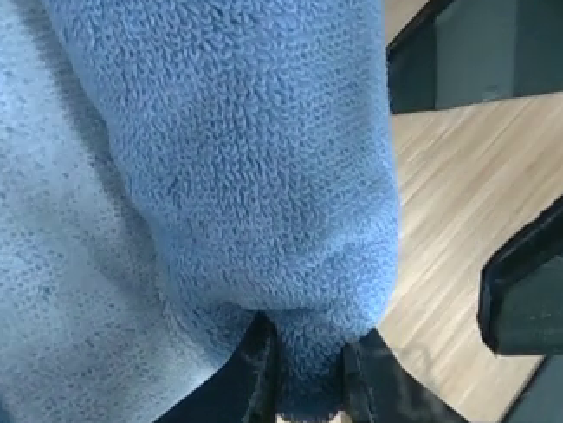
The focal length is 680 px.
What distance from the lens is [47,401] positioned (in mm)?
142

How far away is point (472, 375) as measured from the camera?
265 mm

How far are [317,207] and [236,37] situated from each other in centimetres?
3.0

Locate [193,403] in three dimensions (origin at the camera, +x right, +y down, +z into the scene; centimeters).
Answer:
(-1.2, 2.6, 9.2)

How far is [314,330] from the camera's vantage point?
0.401ft

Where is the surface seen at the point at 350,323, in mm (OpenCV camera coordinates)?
(13, 20, 123)

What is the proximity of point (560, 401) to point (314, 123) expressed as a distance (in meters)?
0.266

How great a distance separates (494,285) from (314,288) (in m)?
0.040

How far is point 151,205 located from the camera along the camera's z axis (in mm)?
124

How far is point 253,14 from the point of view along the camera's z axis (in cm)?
10.9

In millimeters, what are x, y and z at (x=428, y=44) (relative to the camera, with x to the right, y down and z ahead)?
(31, -36, 144)

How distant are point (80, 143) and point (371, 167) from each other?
0.191ft

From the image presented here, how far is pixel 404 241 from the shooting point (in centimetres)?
22.0

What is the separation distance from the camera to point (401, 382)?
9.8 centimetres

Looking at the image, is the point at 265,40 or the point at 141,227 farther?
the point at 141,227

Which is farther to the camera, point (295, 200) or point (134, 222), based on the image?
point (134, 222)

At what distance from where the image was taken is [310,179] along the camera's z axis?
115 mm

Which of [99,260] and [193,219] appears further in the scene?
[99,260]

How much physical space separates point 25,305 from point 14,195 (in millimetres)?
22

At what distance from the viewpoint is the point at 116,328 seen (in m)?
0.150

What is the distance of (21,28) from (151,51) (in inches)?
1.28
